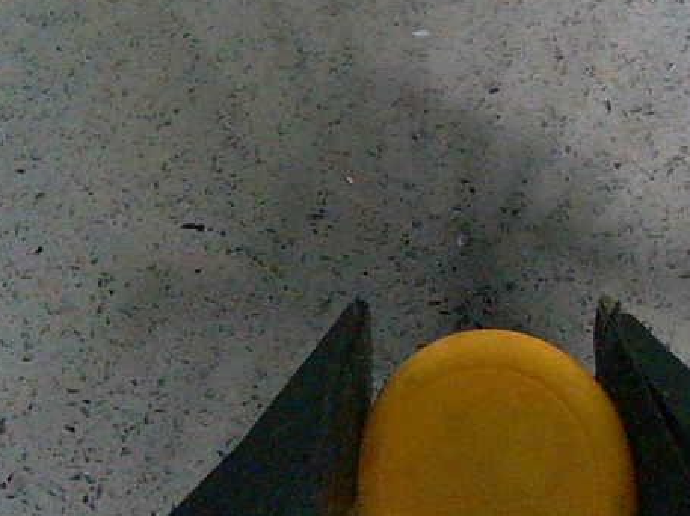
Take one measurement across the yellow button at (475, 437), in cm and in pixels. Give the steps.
Real size ≈ 3.5 cm
Edge pixels: (364, 437), (624, 437)
Size in the image = 624 - 364 = 260 px
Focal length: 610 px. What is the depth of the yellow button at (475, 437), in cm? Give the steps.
Depth = focal length × real size / size in the image = 610 × 3.5 / 260 = 8.2 cm
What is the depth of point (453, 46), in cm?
19.2
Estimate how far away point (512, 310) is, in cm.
15.8
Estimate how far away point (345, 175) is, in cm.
17.5
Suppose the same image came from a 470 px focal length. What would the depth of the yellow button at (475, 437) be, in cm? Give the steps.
Depth = focal length × real size / size in the image = 470 × 3.5 / 260 = 6.3 cm
